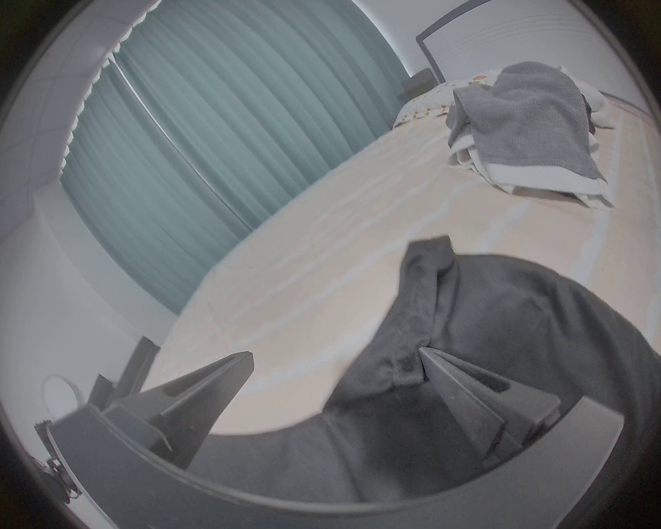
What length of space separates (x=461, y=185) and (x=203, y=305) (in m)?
0.79

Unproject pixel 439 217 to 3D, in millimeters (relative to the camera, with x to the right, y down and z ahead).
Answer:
(121, -52, 176)

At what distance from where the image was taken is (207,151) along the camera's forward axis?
1.01 meters

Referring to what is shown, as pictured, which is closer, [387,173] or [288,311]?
[288,311]

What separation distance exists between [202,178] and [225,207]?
29.4cm

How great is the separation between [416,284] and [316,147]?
1.33 meters

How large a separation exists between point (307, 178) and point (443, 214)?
125.1 cm

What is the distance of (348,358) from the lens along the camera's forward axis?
134mm

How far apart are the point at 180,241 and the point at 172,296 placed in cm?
80.3

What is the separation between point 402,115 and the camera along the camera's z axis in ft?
2.44

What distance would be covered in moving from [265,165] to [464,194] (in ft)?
4.33

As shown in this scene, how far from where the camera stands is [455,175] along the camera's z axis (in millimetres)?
207

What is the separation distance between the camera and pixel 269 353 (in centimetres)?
19.1

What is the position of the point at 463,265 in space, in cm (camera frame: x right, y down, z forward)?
(9.7, 0.1, 11.2)

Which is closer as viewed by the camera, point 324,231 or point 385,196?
point 385,196

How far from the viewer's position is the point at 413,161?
12.90 inches

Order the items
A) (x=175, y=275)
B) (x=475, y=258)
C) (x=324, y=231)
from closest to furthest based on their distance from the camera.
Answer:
(x=475, y=258), (x=324, y=231), (x=175, y=275)

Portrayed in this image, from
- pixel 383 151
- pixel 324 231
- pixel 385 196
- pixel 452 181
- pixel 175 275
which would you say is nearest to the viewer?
pixel 452 181

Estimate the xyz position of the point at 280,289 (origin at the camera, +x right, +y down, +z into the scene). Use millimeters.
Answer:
(-80, 40, 283)

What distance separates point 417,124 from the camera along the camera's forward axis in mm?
575

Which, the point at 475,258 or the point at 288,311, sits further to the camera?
the point at 288,311

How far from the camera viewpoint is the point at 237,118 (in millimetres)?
927

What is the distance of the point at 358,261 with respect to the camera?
0.697ft
